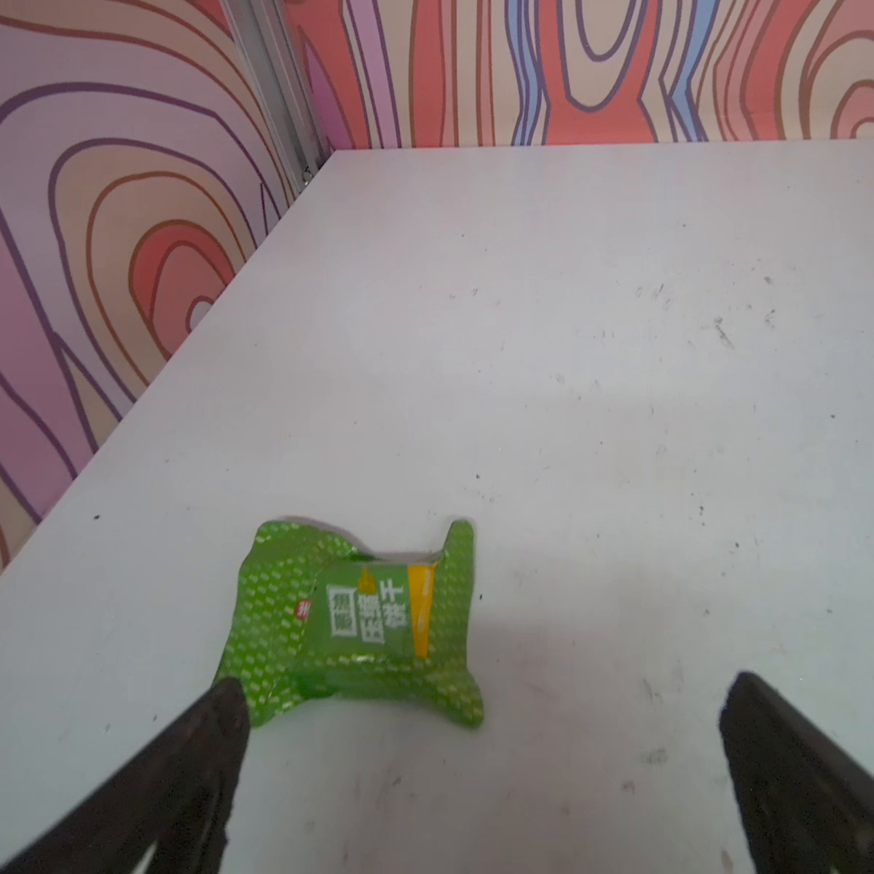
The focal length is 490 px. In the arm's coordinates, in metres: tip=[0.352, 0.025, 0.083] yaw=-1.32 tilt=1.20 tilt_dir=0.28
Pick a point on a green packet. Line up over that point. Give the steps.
Green packet: pixel (349, 623)
Spot straight below the gripper: (500, 783)
Error right in the image ≈ -0.048 m
Error up in the image ≈ 0.040 m
Image right, in the arm's axes = (cos(yaw), sin(yaw)) = (cos(-1.32), sin(-1.32)) = (0.248, -0.969)
Image up, in the arm's axes = (-sin(yaw), cos(yaw)) = (0.969, 0.248)
Move = error right · image right + error up · image up = -0.048 · (0.248, -0.969) + 0.040 · (0.969, 0.248) = (0.027, 0.056) m
Goal = tip + move = (0.352, 0.025) + (0.027, 0.056) = (0.379, 0.081) m
Length of the move = √(0.027² + 0.056²) = 0.062 m
Lined up to begin with (within 0.02 m)? 0.062 ≥ 0.02, so no
